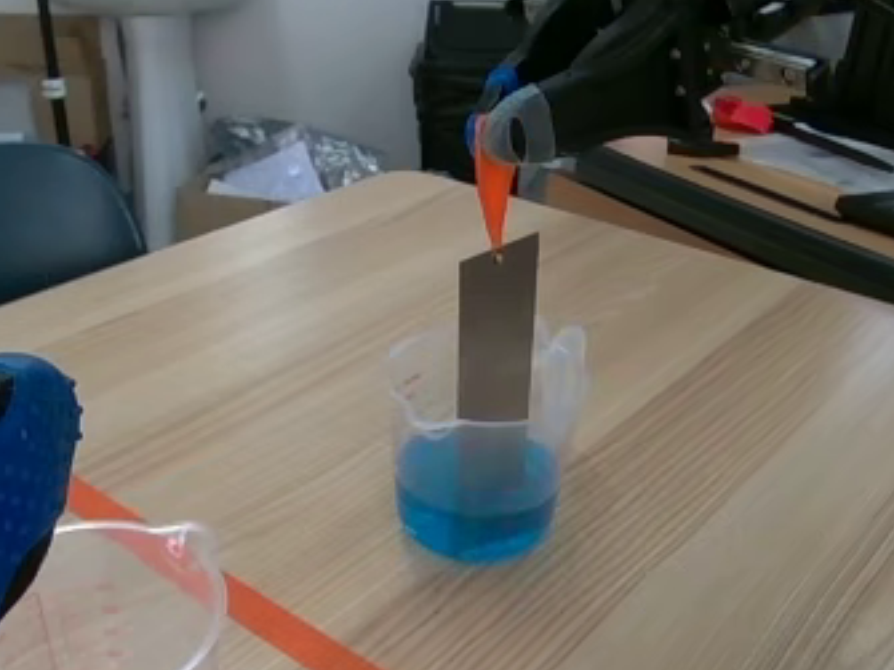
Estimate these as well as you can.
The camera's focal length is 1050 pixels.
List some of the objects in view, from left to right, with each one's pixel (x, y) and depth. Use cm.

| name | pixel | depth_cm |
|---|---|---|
| cardboard box | [198, 212] | 235.3 |
| clear plastic measuring cup | [481, 492] | 46.1 |

